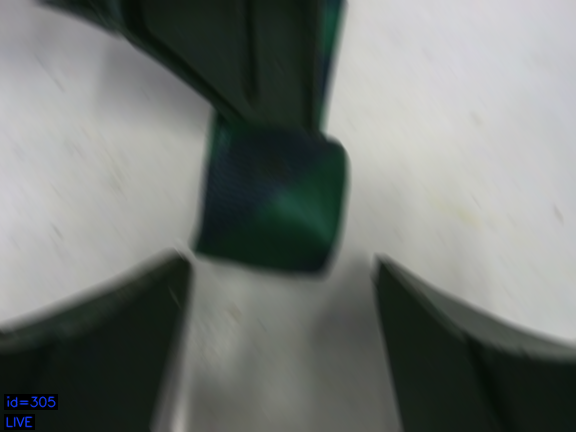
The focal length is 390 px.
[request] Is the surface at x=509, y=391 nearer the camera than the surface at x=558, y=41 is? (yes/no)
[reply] Yes
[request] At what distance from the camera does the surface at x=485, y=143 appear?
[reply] 0.183 metres
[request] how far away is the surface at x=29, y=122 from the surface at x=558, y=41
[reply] 0.269 metres
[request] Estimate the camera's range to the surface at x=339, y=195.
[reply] 0.131 metres
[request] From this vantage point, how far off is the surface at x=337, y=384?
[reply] 0.143 metres
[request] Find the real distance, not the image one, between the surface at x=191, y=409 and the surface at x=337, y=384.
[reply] 0.053 metres
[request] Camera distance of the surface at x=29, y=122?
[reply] 0.171 metres
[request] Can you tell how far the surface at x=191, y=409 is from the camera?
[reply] 0.137 metres
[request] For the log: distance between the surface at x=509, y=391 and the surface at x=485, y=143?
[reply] 0.154 metres
